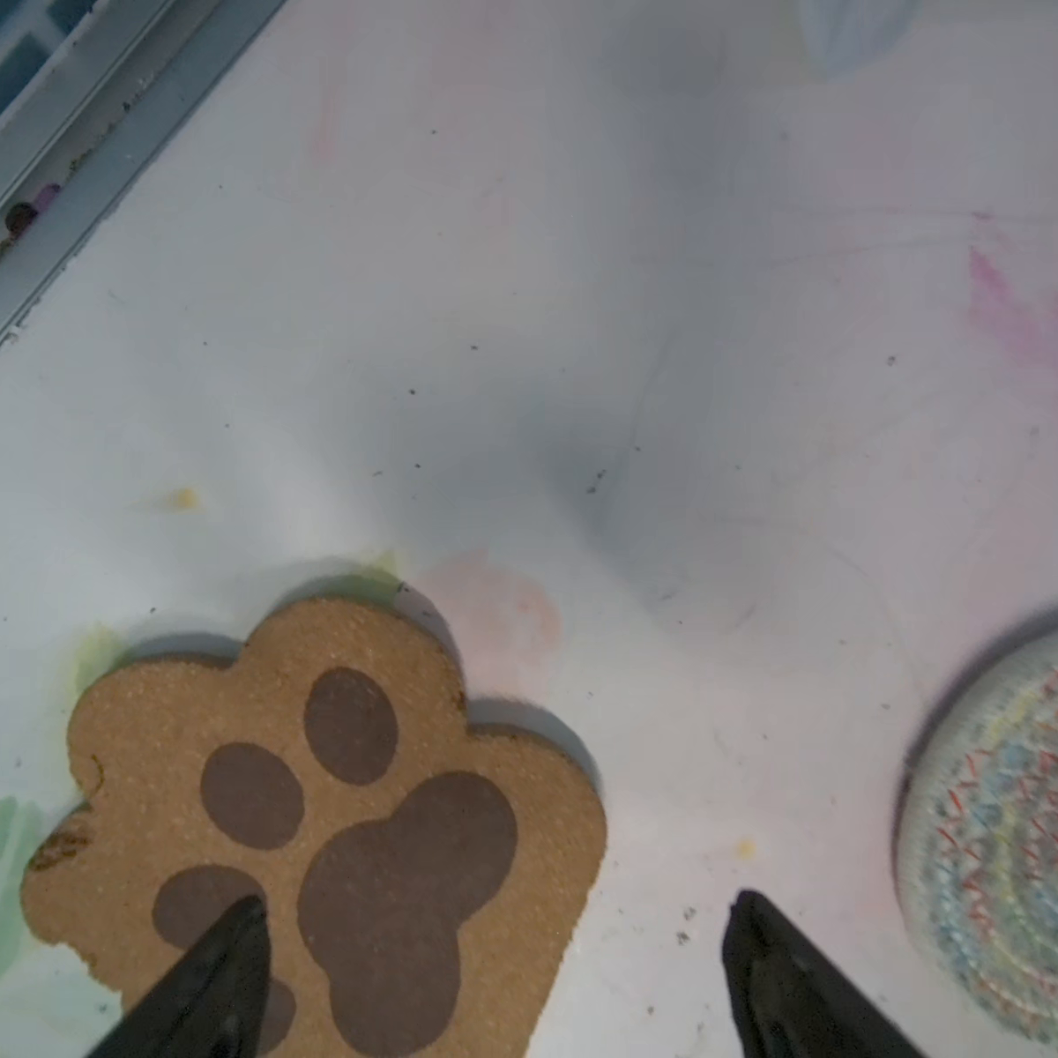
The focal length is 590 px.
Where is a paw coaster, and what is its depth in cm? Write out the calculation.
Location: (330, 825)
Endpoints: (67, 736), (575, 926)
Span in the image = sqrt((575 - 67)**2 + (926 - 736)**2) = 542 px
Real span ~ 12.5 cm
Distance from the camera = focal length * real span / span in the image = 590 * 12.5 / 542 = 13.6 cm
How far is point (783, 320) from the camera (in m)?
0.139
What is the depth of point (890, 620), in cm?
15.0
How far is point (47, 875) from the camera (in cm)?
13.3
